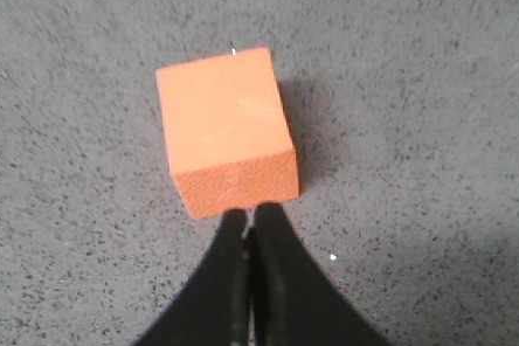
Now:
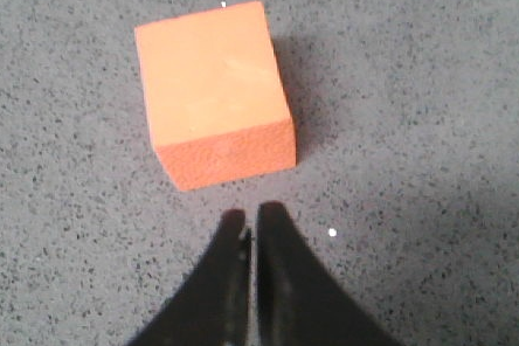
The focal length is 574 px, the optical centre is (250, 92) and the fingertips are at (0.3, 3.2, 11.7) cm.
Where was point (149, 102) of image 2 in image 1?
[168, 135]
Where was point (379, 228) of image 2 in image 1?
[375, 253]
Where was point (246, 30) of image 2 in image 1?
[254, 72]
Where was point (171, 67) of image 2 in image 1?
[187, 104]
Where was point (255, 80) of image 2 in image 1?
[262, 115]
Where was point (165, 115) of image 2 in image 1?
[182, 145]
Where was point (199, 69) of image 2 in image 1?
[212, 106]
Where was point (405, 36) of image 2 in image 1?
[397, 80]
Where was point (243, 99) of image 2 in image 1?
[252, 131]
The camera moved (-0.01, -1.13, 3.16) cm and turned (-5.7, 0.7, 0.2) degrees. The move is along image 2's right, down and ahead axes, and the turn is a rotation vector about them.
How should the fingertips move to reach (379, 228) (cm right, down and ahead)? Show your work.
Match in image 1: (375, 253)
Lens distortion: small
Without the rotation = (375, 253) rotated by (5.7, -0.7, -0.2) degrees = (365, 192)
Parallax in y = 192 − 228 = -36 px
Pixels from centre = 192 − 92 = 100 px
Depth = (focal length × move down − pixels from centre × move ahead) ÷ parallax = (574 × (-1.13) − 100 × 3.16) ÷ (-36) = (-648.62 − 316) ÷ (-36) = -964.62 ÷ (-36) = 26.8 cm
Right of the camera = (x − centre x) × depth ÷ focal length = (379 − 250) × 26.8 ÷ 574 = 6.0 cm
Down from the camera = (y − centre y) × depth ÷ focal length = (228 − 92) × 26.8 ÷ 574 = 6.3 cm
Offset = (right, down, depth) − fingertips = (6.0, 6.3, 26.8) − (0.3, 3.2, 11.7) = (5.7, 3.1, 15.1) cm
Would closing now pinch that exact spot? no
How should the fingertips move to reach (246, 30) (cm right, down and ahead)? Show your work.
Match in image 1: (254, 72)
Lens distortion: small
Without the rotation = (254, 72) rotated by (5.7, -0.7, -0.2) degrees = (247, 14)
Parallax in y = 14 − 30 = -16 px
Pixels from centre = 14 − 92 = -78 px
Depth = (focal length × move down − pixels from centre × move ahead) ÷ parallax = (574 × (-1.13) − (-78) × 3.16) ÷ (-16) = (-648.62 − (-246.48)) ÷ (-16) = -402.14 ÷ (-16) = 25.1 cm
Right of the camera = (x − centre x) × depth ÷ focal length = (246 − 250) × 25.1 ÷ 574 = -0.2 cm
Down from the camera = (y − centre y) × depth ÷ focal length = (30 − 92) × 25.1 ÷ 574 = -2.7 cm
Offset = (right, down, depth) − fingertips = (-0.2, -2.7, 25.1) − (0.3, 3.2, 11.7) = (-0.5, -5.9, 13.4) cm
Would closing now pinch that exact spot? no
